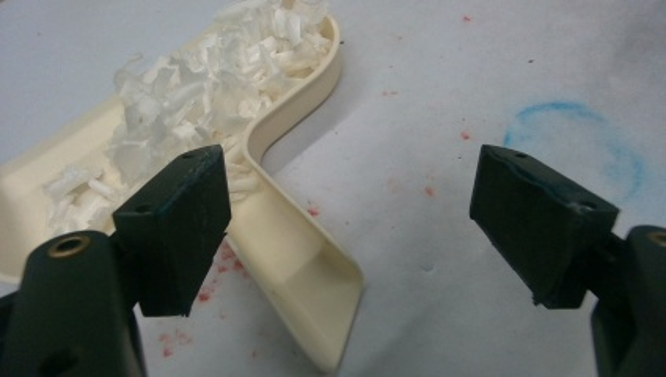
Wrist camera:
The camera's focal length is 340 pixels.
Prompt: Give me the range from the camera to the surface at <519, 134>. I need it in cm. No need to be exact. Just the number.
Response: 13

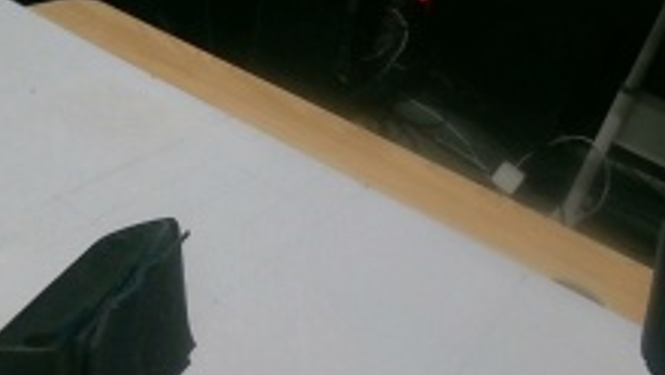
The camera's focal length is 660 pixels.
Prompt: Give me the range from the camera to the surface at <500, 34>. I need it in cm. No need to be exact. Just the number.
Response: 181

